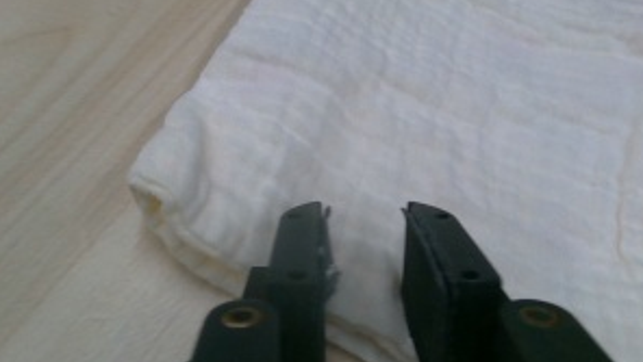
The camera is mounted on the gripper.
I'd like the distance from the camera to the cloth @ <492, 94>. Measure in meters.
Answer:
Roughly 0.157 m from the viewpoint.
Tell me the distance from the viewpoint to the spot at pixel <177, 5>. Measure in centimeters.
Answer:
About 15.2 cm from the camera.
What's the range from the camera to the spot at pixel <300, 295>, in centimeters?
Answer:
Close to 6.9 cm.
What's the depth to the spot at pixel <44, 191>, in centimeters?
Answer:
It's about 11.2 cm away.
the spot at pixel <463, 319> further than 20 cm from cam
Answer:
No
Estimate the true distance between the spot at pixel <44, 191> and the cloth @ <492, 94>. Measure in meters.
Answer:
That's roughly 0.134 m.
